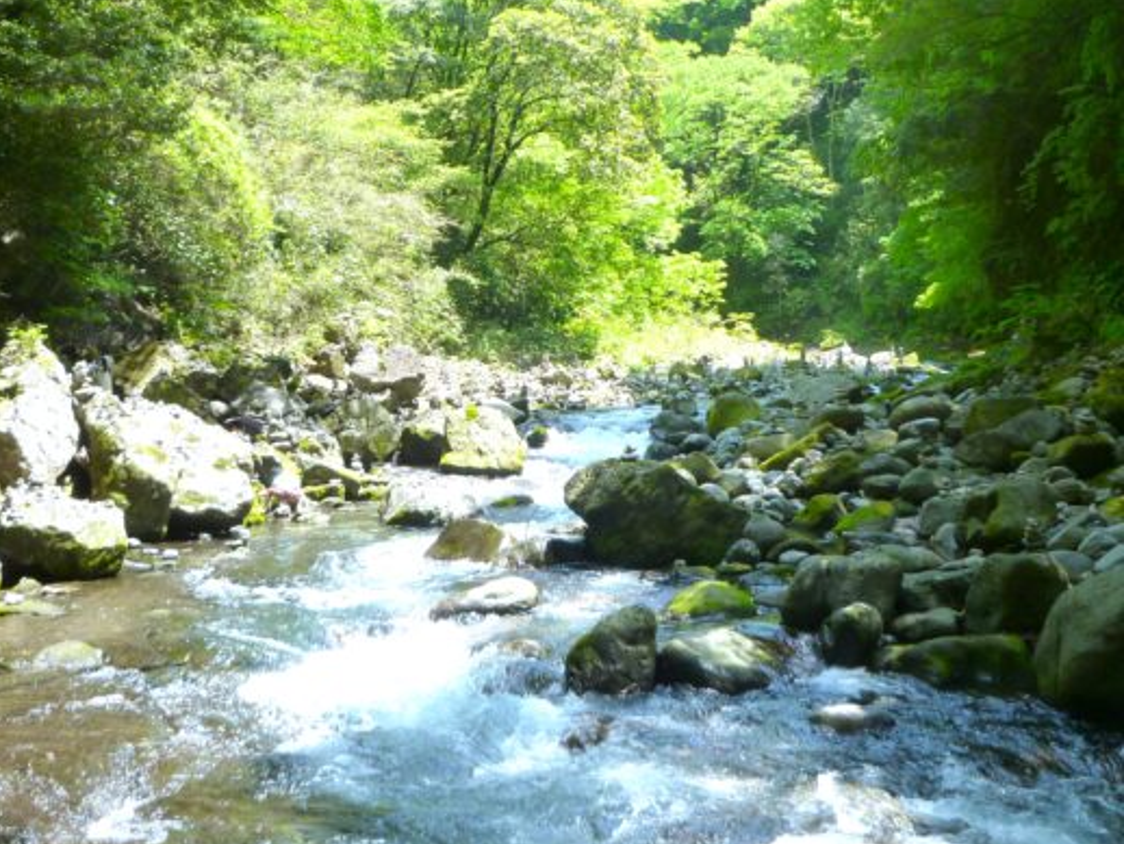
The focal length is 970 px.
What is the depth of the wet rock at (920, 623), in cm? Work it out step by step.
Edges: (888, 632), (960, 619)
Physical size ≈ 39.4 cm
Apparent size = √((960 − 888)² + (632 − 619)²) = 73 px
Distance = focal length × physical size / apparent size = 970 × 39.4 / 73 = 523.5 cm
